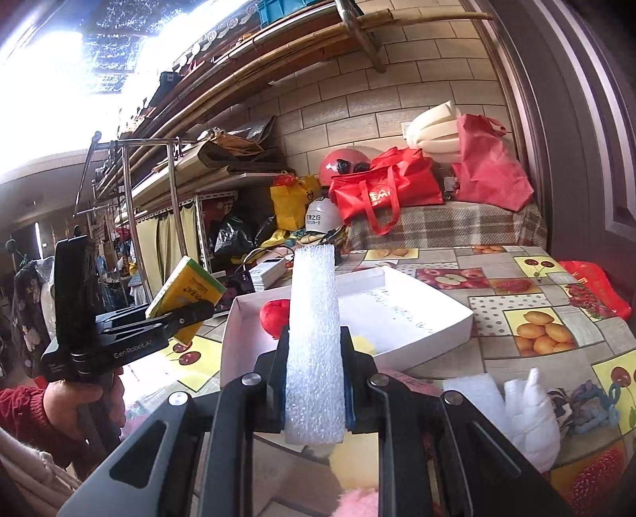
Measured from the camera, the spot at (281,393) is 0.076 m away.
The spot at (262,411) has a depth from the camera of 0.070 m.
The spot at (119,256) appears at a camera distance of 2.426 m.
Between the spot at (137,395) and the spot at (458,253), the one lying at greater depth is the spot at (458,253).
From the look of it, the spot at (193,109) is 1.027 m from the camera.
From the viewpoint of this photo, the spot at (113,242) is 2.489 m away.
